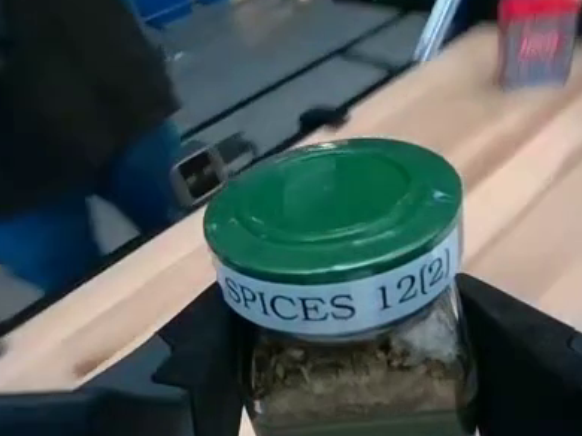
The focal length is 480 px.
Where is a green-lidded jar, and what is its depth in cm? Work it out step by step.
Location: (335, 224)
Opposite edges: (248, 321), (458, 305)
Apparent size = √((458 − 248)² + (321 − 305)²) = 211 px
Actual size ≈ 3.7 cm
Depth = focal length × actual size / apparent size = 480 × 3.7 / 211 = 8.4 cm
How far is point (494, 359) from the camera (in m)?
0.085
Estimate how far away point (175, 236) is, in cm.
43.5
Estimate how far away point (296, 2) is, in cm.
348.4
